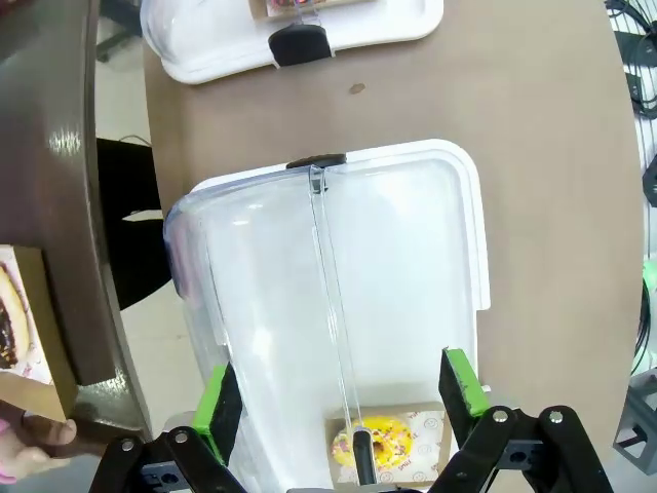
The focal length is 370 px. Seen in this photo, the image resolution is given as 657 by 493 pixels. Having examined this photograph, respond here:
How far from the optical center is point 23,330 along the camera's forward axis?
0.205 m

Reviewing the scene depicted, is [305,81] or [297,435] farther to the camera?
[297,435]

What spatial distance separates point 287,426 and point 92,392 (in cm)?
26.5

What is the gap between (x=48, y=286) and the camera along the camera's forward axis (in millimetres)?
215

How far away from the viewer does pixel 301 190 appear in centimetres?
37.9

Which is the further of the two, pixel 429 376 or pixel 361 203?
pixel 429 376

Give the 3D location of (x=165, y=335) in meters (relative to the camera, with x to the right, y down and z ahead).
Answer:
(-0.675, 0.350, 1.424)

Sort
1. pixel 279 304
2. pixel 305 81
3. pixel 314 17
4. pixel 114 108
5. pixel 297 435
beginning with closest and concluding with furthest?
pixel 314 17 → pixel 305 81 → pixel 279 304 → pixel 297 435 → pixel 114 108

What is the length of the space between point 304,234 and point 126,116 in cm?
130.1

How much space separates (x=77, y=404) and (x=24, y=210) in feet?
0.529

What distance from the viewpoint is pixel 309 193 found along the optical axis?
0.379m

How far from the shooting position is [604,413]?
1.342 feet

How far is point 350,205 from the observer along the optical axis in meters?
0.377

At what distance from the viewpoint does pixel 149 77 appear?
373 mm

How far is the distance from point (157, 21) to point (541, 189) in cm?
42.4

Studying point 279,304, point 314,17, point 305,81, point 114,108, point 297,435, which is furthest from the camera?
point 114,108

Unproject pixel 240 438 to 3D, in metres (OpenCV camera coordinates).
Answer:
(-0.109, 0.234, 0.418)

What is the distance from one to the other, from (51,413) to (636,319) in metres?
0.664

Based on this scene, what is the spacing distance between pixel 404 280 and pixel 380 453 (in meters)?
0.212

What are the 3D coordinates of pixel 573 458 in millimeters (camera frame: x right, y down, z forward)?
(64, 54, 71)

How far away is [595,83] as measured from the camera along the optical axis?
331 mm

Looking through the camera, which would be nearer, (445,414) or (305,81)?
(305,81)

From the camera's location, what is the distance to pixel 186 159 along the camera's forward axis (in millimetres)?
387
